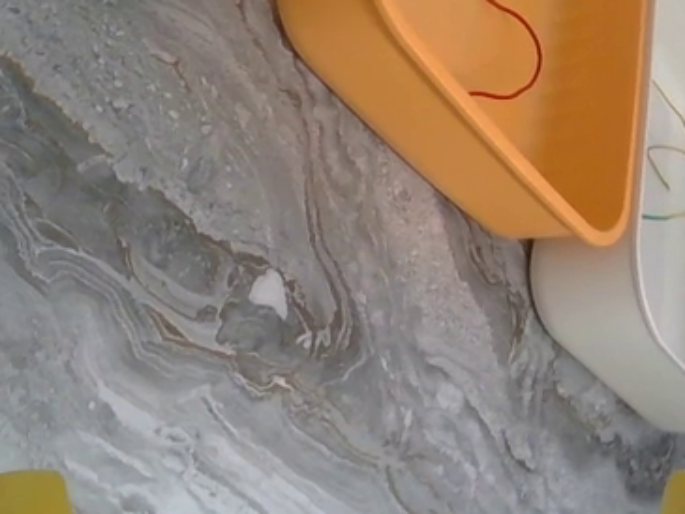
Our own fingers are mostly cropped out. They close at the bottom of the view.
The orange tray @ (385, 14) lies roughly 9 inches from the fingertips.
